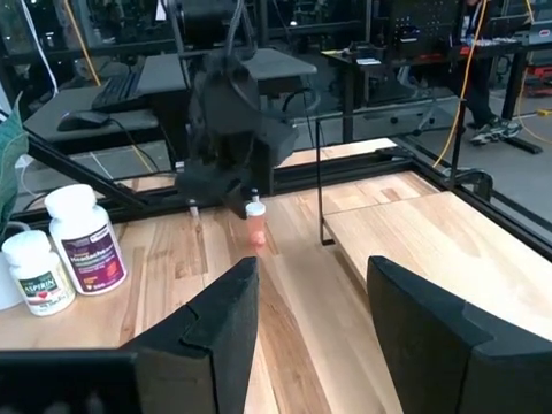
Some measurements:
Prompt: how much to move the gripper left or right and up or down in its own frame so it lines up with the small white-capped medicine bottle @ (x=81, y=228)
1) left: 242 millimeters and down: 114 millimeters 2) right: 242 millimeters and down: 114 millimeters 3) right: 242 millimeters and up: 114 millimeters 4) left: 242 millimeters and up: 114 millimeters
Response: 1

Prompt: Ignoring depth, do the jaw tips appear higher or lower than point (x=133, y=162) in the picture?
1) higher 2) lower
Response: 2

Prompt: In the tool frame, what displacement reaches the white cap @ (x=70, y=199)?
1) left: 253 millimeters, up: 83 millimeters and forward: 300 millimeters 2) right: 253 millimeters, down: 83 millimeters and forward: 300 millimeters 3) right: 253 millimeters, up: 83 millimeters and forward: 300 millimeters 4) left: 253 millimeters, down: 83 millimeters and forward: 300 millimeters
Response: 4

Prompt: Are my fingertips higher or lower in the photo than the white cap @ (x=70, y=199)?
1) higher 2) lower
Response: 2

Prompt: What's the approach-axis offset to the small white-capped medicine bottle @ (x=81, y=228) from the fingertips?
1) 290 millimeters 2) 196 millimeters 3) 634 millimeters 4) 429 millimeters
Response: 1

